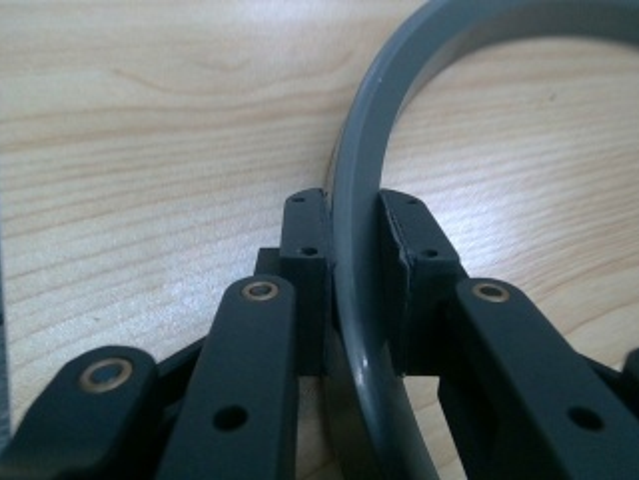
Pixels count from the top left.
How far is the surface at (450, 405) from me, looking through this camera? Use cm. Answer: about 7.9 centimeters
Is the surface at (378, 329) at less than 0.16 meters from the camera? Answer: yes
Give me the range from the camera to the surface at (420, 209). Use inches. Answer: about 3.8 inches
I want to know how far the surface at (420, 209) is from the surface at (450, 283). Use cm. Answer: about 2.3 centimeters
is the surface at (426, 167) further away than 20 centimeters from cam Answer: no
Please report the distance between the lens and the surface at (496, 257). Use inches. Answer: about 5.2 inches
